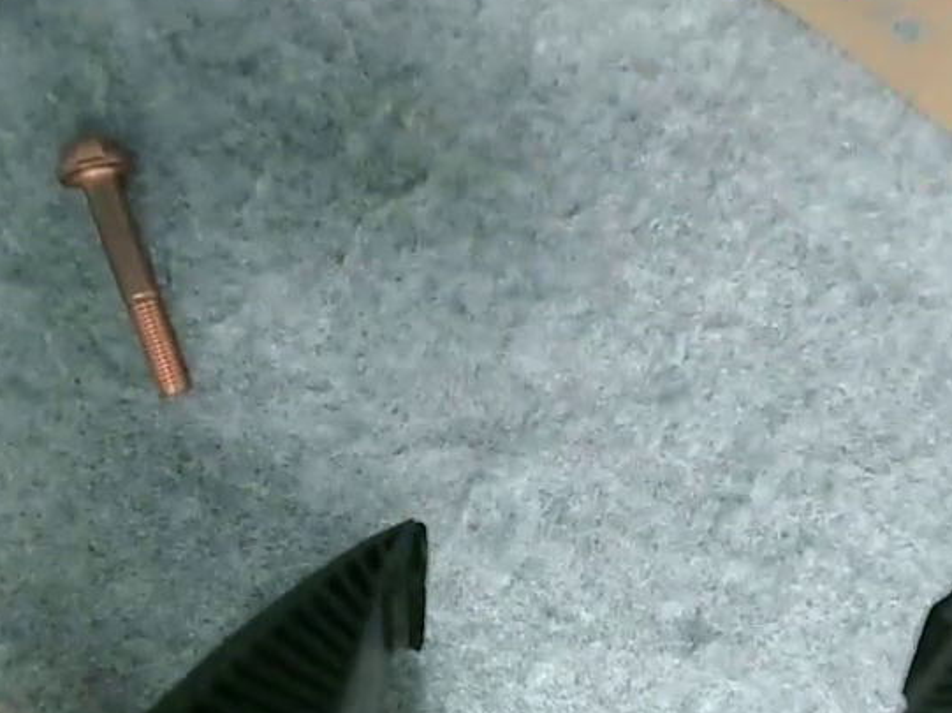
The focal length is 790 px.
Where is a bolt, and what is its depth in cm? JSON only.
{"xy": [125, 264], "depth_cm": 22.2}
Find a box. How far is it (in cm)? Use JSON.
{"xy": [908, 27], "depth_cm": 22.3}
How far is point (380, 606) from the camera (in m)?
0.109
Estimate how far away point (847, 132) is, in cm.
24.6
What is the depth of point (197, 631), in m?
0.231
